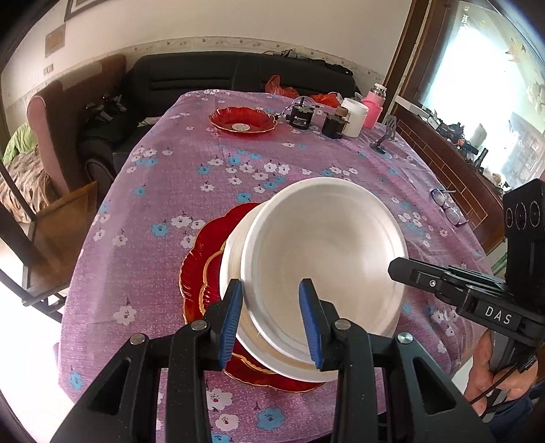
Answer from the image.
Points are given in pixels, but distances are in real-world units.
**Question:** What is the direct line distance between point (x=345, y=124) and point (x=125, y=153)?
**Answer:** ~111.6 centimeters.

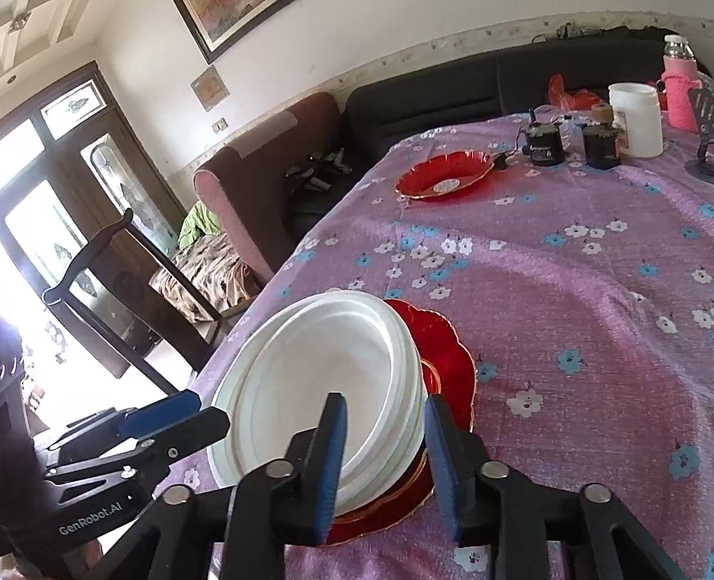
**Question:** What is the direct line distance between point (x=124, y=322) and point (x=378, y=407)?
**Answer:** ~323.6 centimeters.

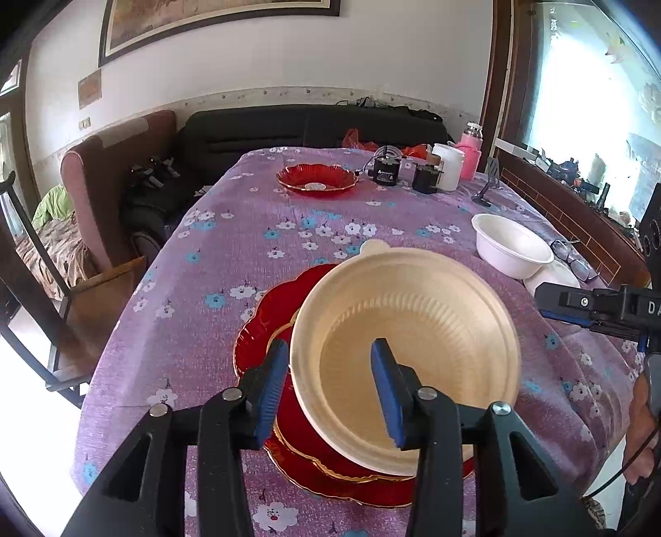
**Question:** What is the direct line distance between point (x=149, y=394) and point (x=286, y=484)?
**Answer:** ~13.0 centimeters.

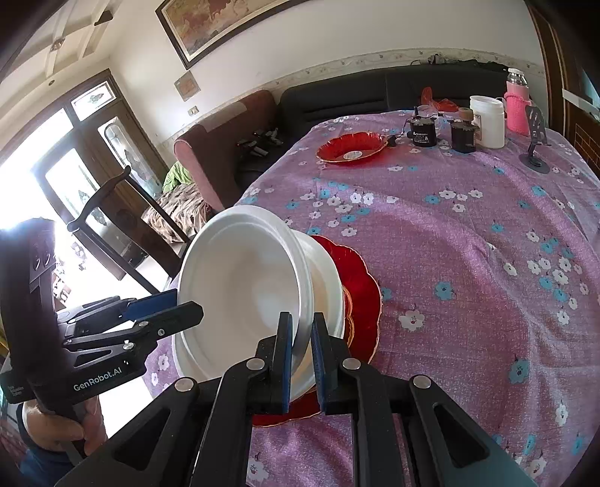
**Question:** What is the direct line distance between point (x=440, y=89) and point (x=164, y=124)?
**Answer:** ~303.5 centimeters.

